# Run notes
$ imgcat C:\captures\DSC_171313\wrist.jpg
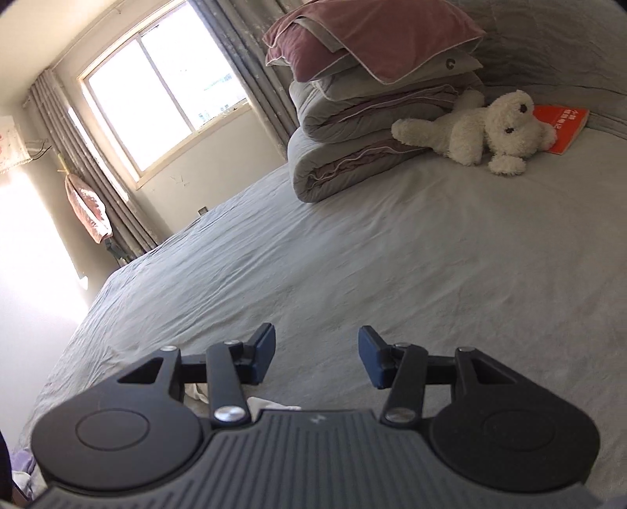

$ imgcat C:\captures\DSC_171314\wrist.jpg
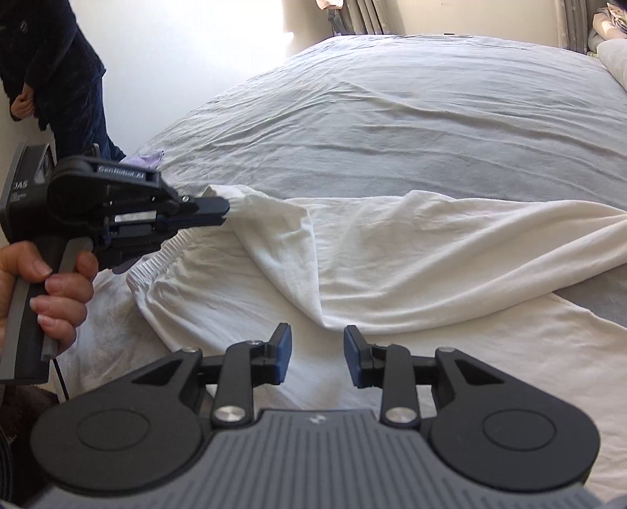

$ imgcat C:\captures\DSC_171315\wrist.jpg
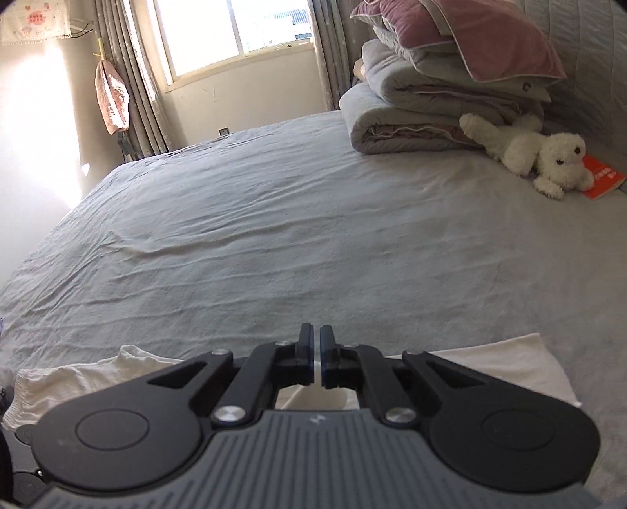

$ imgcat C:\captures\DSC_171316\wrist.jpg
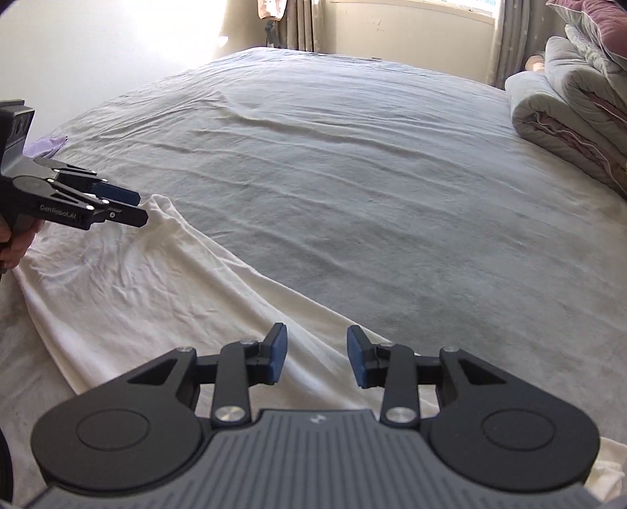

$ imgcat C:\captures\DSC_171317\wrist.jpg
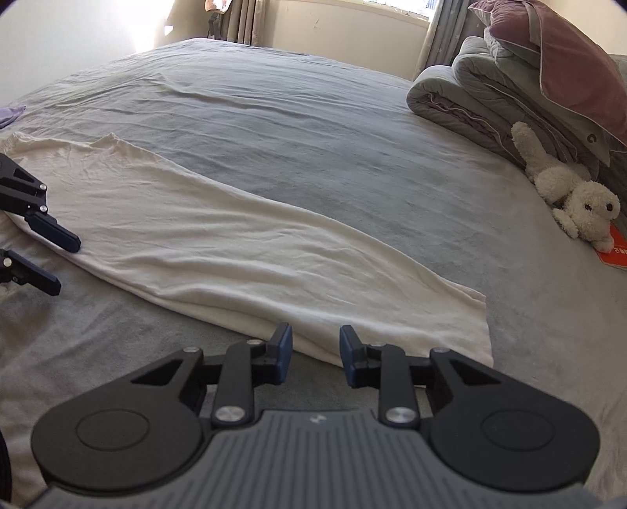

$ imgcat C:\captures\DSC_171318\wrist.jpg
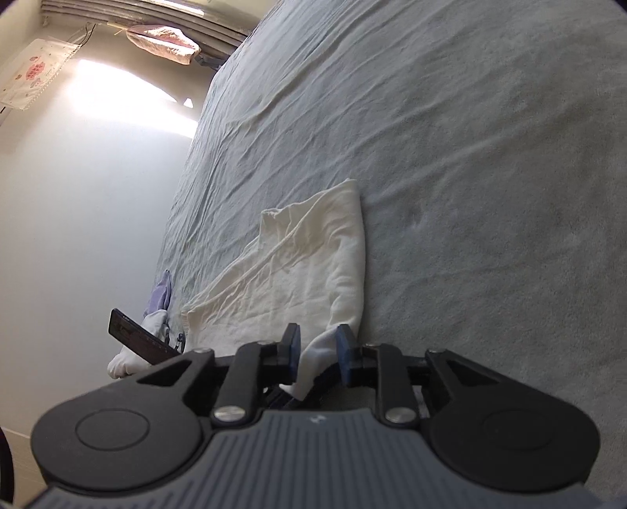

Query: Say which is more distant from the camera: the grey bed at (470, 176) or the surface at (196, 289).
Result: The surface at (196, 289).
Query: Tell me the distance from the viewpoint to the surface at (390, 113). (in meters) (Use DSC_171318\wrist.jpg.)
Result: ~0.209 meters.
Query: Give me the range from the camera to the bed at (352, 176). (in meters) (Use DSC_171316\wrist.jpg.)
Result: ~0.319 meters.
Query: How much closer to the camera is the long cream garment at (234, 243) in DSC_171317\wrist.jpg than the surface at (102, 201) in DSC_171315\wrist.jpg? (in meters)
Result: 0.789 meters.
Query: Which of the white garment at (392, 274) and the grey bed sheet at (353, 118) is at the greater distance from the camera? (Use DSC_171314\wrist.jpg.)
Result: The grey bed sheet.
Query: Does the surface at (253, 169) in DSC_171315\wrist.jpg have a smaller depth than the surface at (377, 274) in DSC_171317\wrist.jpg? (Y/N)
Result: N.
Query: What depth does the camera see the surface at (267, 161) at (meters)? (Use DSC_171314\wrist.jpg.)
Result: ~0.392 meters.
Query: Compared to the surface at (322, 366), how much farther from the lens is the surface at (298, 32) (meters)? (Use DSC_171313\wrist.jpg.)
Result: ~0.164 meters.
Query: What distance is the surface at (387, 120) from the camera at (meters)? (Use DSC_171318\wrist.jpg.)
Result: ~0.209 meters.
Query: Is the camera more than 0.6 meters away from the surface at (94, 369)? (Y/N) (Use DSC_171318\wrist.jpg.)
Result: Y.
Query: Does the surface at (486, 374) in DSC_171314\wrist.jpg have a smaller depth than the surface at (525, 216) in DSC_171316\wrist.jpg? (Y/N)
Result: Y.
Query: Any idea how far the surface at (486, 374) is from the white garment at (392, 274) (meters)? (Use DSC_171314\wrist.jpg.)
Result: ~0.133 meters.
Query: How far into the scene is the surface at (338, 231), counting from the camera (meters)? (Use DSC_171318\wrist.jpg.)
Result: ~0.215 meters.
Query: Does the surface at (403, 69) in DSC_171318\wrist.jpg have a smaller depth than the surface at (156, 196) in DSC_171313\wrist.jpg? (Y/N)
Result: Y.
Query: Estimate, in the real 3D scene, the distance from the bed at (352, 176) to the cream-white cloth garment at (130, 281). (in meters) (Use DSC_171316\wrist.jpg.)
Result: ~0.251 meters.
